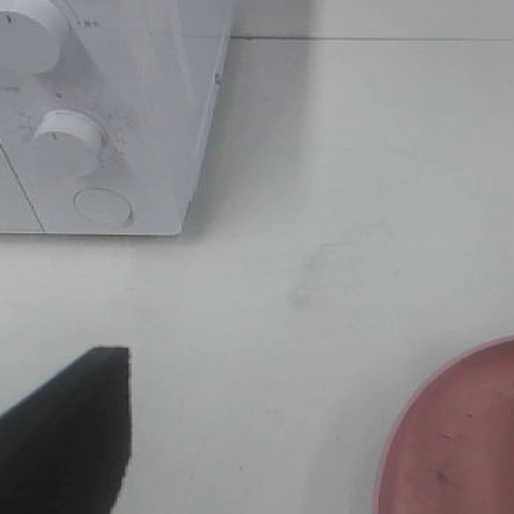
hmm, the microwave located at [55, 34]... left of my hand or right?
left

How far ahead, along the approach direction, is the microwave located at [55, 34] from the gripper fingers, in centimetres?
24 centimetres

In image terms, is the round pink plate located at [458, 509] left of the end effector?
no

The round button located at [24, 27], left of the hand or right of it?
left

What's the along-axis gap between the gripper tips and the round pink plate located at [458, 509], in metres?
0.18 metres

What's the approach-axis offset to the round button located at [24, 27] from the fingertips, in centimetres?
24 centimetres

